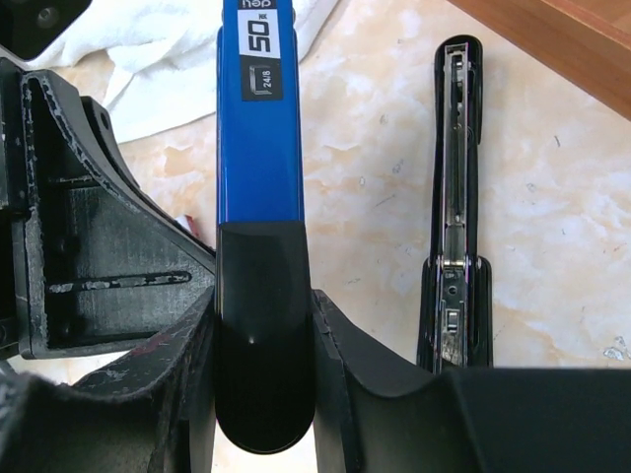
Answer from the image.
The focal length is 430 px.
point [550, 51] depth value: 0.257 meters
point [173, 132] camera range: 0.371 meters
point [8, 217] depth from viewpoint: 0.130 meters
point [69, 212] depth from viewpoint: 0.143 meters
